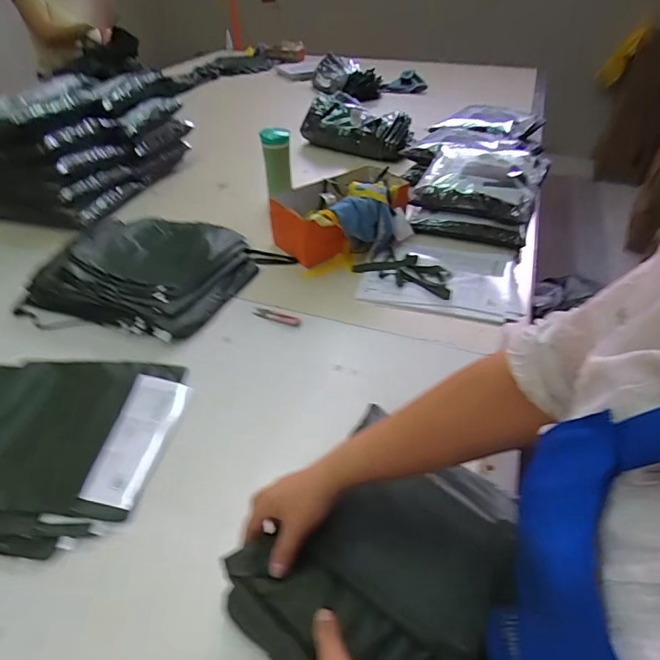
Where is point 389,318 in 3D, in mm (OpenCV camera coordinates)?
(117, -23, 855)

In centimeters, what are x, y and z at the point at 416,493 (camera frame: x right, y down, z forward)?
(10.2, 19.1, 51.3)

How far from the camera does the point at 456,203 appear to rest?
108.3 cm

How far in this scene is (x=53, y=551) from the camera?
1.726 ft

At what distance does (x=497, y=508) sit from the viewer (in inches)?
19.92

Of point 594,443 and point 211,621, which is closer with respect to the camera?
point 594,443

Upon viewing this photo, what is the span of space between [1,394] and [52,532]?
276 mm

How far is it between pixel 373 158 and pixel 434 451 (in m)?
1.39

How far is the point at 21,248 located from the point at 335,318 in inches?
34.96

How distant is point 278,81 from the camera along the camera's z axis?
2.45m

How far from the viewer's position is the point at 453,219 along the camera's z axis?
1.09 m

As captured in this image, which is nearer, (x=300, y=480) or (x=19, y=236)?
(x=300, y=480)

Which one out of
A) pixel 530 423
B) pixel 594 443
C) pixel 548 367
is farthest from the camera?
pixel 530 423

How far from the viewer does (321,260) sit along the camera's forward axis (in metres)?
1.04

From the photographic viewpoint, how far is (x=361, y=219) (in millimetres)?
981

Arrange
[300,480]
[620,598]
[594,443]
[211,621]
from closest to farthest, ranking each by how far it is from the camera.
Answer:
1. [620,598]
2. [594,443]
3. [300,480]
4. [211,621]

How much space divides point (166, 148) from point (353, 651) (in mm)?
1365

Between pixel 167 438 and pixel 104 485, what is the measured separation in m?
0.10

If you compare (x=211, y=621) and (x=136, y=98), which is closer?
(x=211, y=621)

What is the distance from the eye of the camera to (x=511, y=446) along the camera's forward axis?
1.333 ft

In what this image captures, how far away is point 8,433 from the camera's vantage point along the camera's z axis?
645mm

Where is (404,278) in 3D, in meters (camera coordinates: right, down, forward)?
(0.161, -0.112, 0.943)

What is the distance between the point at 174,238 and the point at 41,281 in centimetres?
28.9
